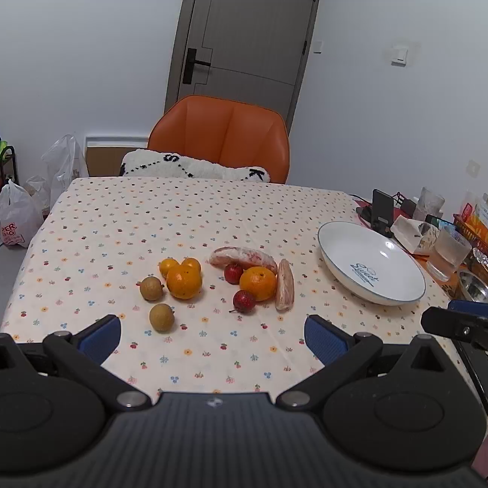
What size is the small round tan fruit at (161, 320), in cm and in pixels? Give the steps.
Physical size ≈ 2.8 cm
Edge pixels: (161, 303), (161, 331)
Size in the image = 331 - 303 = 28 px
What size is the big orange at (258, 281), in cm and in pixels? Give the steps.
Physical size ≈ 4.4 cm
Edge pixels: (244, 271), (274, 293)
Size in the image = √((274 - 244)² + (293 - 271)²) = 37 px
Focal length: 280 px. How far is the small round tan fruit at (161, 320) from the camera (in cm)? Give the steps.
Distance from the camera = focal length × physical size / size in the image = 280 × 2.8 / 28 = 28.0 cm
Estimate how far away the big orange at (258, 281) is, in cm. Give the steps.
Distance from the camera = focal length × physical size / size in the image = 280 × 4.4 / 37 = 33.3 cm
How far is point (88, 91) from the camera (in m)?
1.365
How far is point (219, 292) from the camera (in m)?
0.336
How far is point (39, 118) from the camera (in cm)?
135.3
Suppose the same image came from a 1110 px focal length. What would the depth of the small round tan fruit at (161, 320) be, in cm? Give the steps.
Distance from the camera = focal length × physical size / size in the image = 1110 × 2.8 / 28 = 111.0 cm
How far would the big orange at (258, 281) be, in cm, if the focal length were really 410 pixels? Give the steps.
Distance from the camera = focal length × physical size / size in the image = 410 × 4.4 / 37 = 48.8 cm
